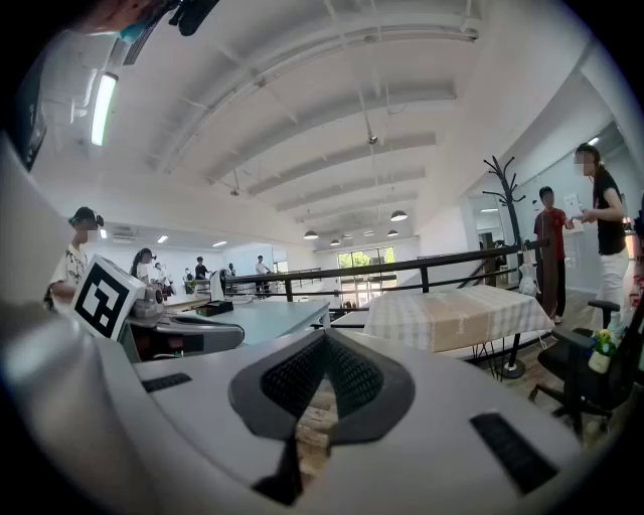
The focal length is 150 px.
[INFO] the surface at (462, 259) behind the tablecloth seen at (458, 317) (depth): 1.6 feet.
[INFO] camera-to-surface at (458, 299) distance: 2.5 feet.
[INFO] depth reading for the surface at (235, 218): 15.0 feet.
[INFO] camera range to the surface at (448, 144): 7.7 feet.
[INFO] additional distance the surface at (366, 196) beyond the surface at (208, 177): 7.5 feet.
